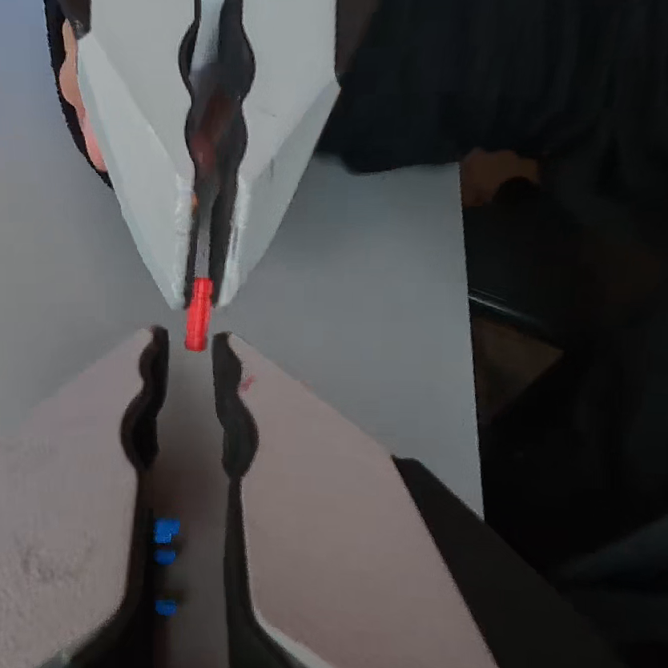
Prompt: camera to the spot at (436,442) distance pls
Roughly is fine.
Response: 29cm or so.

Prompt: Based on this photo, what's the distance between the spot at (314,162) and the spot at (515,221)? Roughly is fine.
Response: I'd say 15cm.

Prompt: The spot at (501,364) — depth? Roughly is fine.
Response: Roughly 127cm.

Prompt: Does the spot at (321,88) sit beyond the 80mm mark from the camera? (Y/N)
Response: Y

